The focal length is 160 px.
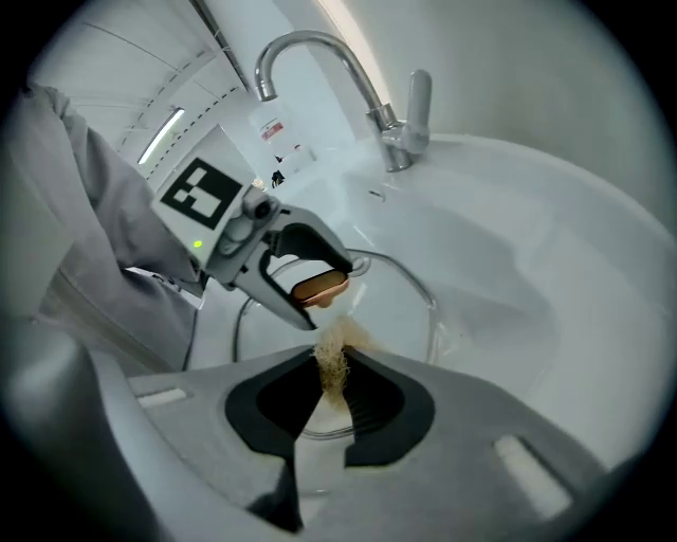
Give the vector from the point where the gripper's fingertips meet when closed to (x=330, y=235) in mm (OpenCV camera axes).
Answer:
(2, -90, 81)

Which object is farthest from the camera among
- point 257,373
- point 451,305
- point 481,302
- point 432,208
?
point 451,305

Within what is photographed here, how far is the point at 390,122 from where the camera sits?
184 mm

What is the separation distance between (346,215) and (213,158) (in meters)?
0.400

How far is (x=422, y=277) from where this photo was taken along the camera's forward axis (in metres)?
0.234

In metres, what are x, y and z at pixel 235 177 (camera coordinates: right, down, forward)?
(-0.088, -0.079, 0.118)

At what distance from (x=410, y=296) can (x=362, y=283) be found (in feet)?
0.331

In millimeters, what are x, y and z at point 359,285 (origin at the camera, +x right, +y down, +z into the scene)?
(48, 37, 316)

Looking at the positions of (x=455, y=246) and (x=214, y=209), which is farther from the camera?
(x=455, y=246)

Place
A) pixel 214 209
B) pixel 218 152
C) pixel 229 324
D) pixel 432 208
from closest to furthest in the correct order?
pixel 214 209, pixel 432 208, pixel 229 324, pixel 218 152

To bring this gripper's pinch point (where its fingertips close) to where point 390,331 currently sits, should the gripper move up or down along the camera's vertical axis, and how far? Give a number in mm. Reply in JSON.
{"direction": "down", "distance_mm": 45}

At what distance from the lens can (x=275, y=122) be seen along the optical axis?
0.971 meters

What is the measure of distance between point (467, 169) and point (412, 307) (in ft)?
0.688

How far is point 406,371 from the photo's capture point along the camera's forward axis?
0.209 feet

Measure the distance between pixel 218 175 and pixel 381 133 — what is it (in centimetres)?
23.4

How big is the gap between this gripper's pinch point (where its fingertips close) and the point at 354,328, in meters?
0.031

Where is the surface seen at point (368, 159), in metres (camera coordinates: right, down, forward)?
(0.082, -0.262, 0.344)

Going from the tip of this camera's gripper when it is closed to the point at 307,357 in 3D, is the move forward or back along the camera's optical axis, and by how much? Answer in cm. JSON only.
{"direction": "back", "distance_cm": 2.1}

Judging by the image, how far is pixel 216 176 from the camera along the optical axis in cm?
10.6

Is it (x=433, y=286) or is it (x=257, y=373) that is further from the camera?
(x=433, y=286)

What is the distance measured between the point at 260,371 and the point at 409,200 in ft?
0.761

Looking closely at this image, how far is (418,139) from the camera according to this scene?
158mm

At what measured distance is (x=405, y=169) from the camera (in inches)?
9.08

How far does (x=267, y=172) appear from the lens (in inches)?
134.97

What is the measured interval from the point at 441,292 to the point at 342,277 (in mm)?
142

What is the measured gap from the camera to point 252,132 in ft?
9.223

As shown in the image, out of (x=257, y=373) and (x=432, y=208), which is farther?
(x=432, y=208)
